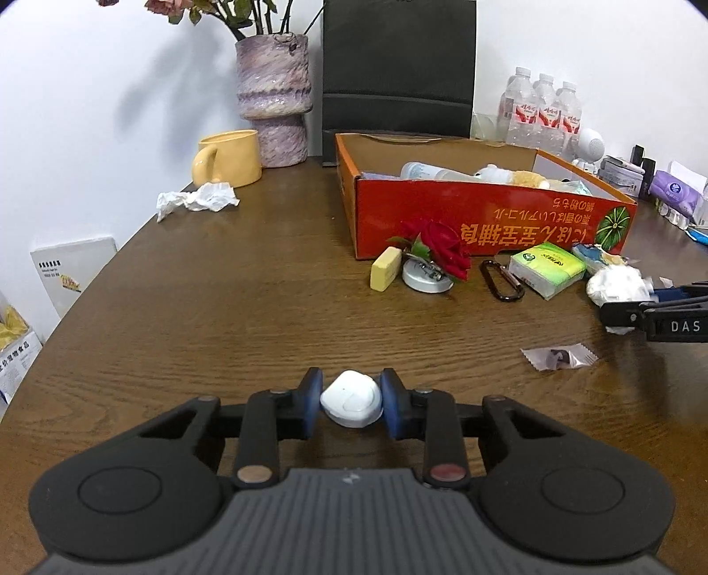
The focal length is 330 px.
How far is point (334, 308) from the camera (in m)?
0.229
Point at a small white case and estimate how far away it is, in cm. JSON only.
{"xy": [352, 399], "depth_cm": 13.2}
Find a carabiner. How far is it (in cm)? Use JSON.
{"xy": [502, 281], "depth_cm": 25.6}
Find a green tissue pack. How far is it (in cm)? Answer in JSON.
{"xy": [547, 270], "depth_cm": 23.4}
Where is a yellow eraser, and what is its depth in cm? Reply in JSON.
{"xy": [386, 269], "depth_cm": 23.3}
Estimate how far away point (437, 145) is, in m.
0.433
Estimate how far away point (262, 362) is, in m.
0.187
